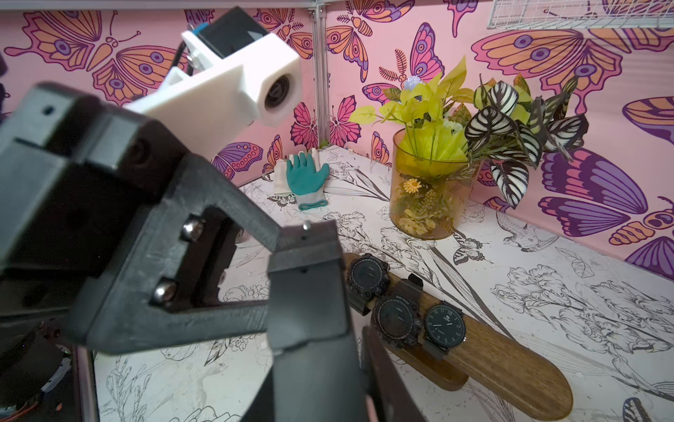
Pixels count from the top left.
- my fingertips and the black watch at (396, 318), less than 400 mm apart?
(A) No
(B) Yes
- (B)
